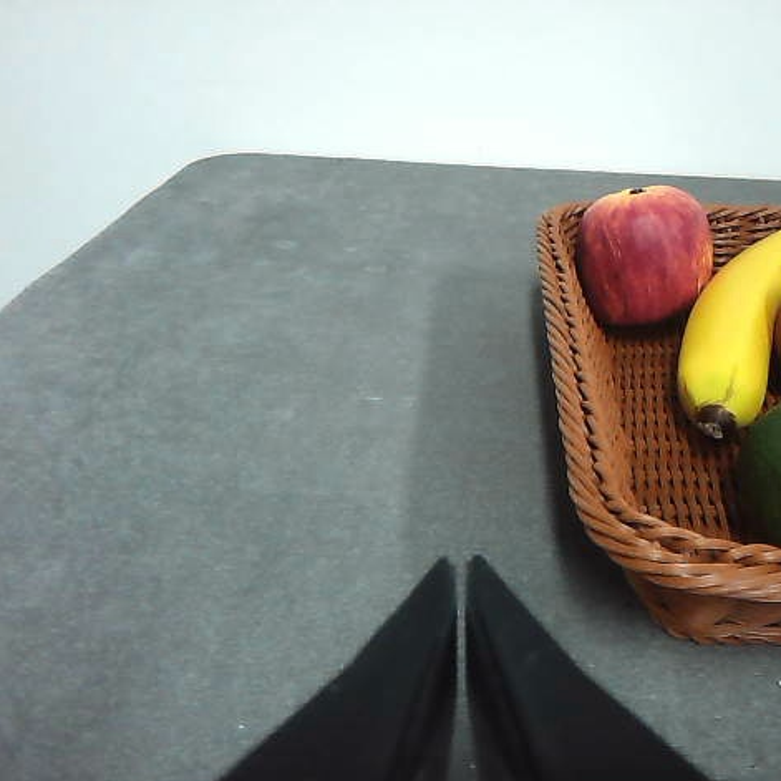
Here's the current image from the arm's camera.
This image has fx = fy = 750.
**Tell me how wide the red apple is. In millimeters, please. Just the number.**
69

**Please tell me whether the brown wicker basket or the banana is farther from the camera.**
banana

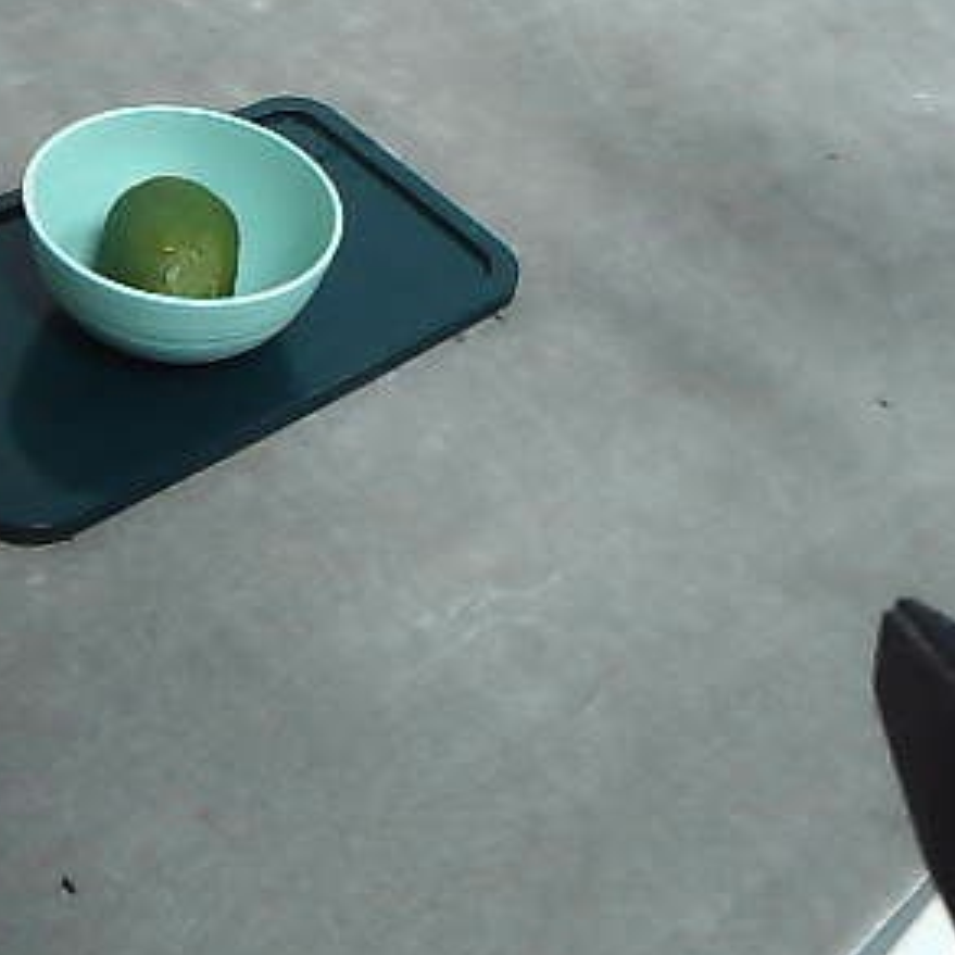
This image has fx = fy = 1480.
**Tell me how wide the avocado is. In millimeters, please. Just the number.**
52

